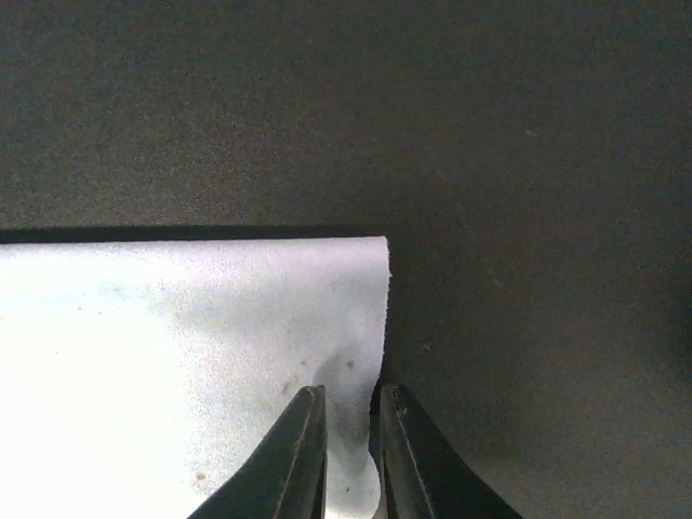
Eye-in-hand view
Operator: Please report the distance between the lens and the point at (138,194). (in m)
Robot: 0.092 m.
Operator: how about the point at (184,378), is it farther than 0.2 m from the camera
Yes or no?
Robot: No.
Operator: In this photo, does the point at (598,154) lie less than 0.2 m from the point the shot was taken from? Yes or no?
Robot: Yes.
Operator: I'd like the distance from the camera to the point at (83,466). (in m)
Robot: 0.097 m.
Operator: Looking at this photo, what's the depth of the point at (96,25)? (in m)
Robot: 0.087 m.
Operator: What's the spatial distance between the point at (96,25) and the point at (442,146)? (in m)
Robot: 0.077 m.
